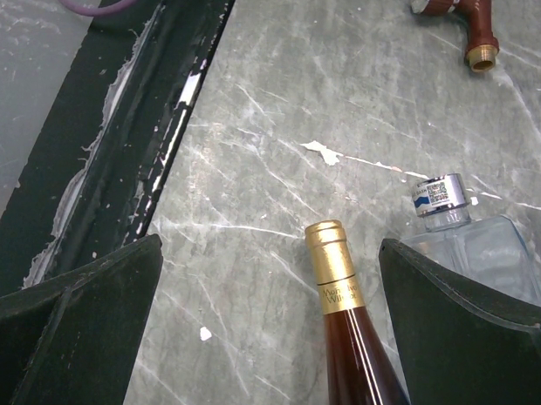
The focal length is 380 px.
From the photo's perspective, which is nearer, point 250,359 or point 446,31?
point 250,359

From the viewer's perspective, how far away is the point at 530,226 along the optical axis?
30.3 centimetres

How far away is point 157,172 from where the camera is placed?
0.327 m

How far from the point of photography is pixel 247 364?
28.9 cm

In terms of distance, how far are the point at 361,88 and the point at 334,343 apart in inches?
8.65

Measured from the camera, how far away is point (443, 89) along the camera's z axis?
0.335 m

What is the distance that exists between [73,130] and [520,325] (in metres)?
0.357

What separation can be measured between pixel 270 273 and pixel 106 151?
6.94 inches

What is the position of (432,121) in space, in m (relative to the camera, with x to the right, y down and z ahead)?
(0.143, -0.072, 0.328)

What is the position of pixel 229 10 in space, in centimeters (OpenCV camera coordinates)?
(-4.0, -18.6, 36.4)

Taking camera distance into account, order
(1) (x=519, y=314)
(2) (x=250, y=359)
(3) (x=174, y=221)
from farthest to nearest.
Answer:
1. (3) (x=174, y=221)
2. (2) (x=250, y=359)
3. (1) (x=519, y=314)

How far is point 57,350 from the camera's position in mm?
84

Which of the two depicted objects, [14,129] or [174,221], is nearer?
[174,221]

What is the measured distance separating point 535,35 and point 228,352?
39.5 cm

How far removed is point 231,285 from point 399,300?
199mm

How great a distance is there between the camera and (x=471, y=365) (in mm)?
75

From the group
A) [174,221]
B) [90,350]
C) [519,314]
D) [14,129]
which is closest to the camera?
[519,314]

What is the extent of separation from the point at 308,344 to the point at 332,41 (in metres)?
0.269

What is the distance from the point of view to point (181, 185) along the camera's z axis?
0.324 meters

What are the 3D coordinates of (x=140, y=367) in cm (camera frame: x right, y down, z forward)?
(-10.0, 12.7, 29.2)

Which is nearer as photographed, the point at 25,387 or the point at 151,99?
the point at 25,387

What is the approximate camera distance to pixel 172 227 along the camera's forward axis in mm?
316

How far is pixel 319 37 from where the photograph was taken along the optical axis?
0.352m
